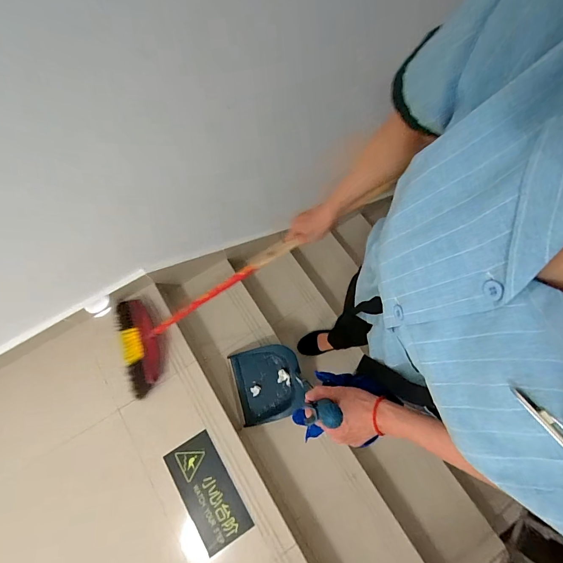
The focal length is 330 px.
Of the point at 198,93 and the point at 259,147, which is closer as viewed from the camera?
the point at 198,93

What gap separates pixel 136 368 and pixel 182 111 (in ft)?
2.894

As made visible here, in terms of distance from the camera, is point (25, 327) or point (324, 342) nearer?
point (25, 327)

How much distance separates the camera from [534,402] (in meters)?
0.231

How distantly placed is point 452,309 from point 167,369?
97.2 cm

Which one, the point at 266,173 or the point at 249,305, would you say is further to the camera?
the point at 249,305

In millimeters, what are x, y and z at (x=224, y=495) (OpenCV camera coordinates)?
(-171, 631, 991)

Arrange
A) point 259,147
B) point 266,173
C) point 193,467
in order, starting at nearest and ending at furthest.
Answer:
point 259,147
point 266,173
point 193,467

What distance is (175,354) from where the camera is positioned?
1084 millimetres

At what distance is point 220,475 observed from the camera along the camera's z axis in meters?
1.016

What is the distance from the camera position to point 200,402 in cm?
106.8

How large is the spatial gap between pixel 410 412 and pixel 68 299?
101.0 centimetres

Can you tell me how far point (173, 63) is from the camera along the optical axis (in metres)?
0.321

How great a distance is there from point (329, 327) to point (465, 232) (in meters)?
1.191

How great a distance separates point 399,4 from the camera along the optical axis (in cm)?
32.3

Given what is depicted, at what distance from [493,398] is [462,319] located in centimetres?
6.2

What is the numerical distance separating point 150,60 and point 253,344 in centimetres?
104.4

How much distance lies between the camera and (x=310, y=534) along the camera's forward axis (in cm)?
107.8

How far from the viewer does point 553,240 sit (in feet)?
0.656

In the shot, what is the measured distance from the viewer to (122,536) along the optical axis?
128.9cm

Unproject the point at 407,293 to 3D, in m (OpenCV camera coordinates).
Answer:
(0.120, 0.011, 0.322)

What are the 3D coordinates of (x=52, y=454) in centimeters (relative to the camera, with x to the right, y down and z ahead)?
(-71.9, 54.1, 102.3)

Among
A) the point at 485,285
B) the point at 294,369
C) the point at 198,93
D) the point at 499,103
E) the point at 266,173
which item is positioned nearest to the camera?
the point at 499,103
